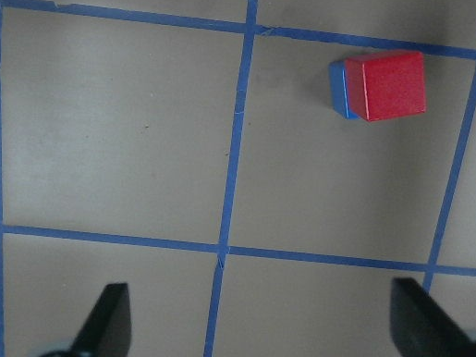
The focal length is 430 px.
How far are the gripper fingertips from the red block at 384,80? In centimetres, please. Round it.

About 24 centimetres straight-line.

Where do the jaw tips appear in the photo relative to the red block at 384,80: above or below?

The jaw tips appear below the red block at 384,80 in the photo.

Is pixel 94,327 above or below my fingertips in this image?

In the image, pixel 94,327 is below the fingertips.

